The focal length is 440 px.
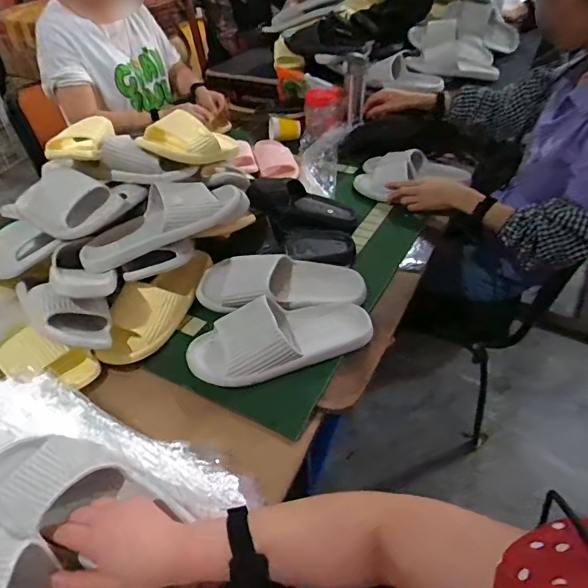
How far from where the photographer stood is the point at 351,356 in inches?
28.14

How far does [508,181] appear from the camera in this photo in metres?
1.18

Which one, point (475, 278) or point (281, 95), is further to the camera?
point (281, 95)

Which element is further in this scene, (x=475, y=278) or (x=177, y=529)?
(x=475, y=278)

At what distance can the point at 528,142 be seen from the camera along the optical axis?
111.0 centimetres

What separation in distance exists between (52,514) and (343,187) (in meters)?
0.98

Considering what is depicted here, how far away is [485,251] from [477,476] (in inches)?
30.81

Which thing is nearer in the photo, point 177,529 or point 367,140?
point 177,529

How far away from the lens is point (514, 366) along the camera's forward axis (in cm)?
179.8

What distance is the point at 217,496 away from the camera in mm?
523

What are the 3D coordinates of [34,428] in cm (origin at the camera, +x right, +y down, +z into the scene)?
(-33.2, 17.2, 56.6)

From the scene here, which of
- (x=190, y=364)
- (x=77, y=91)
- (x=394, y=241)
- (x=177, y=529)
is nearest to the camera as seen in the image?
(x=177, y=529)

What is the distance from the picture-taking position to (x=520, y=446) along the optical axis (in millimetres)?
1389

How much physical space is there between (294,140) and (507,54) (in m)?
1.10

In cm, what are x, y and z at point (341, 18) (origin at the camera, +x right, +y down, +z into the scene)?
(17.2, -99.1, 159.0)

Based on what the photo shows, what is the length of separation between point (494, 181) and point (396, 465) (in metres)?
0.94

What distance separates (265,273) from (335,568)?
43.9cm

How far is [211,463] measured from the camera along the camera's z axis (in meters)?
0.56

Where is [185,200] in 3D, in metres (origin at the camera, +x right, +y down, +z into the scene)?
(-0.186, -0.160, 0.756)

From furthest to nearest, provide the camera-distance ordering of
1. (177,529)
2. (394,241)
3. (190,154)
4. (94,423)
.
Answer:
(394,241) > (190,154) > (94,423) > (177,529)

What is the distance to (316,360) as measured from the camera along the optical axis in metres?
0.71

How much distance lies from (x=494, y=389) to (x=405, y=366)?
1.076 ft

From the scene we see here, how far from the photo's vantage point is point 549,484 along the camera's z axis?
1.33 metres
